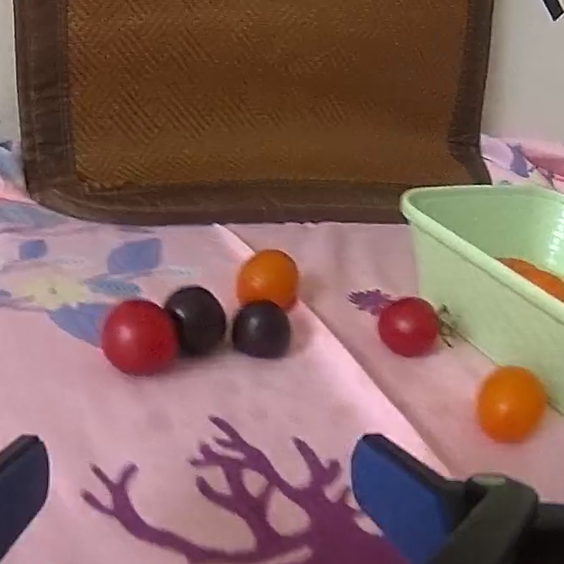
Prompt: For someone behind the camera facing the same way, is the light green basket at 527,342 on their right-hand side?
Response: yes

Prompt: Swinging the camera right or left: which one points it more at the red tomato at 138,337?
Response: left

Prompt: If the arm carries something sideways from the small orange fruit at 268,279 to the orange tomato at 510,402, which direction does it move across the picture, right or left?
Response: right

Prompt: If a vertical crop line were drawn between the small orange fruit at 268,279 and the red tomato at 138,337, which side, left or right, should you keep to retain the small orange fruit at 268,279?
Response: right

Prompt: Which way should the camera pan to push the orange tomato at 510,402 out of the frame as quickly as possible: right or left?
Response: left

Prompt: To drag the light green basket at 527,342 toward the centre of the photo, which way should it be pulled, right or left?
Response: left

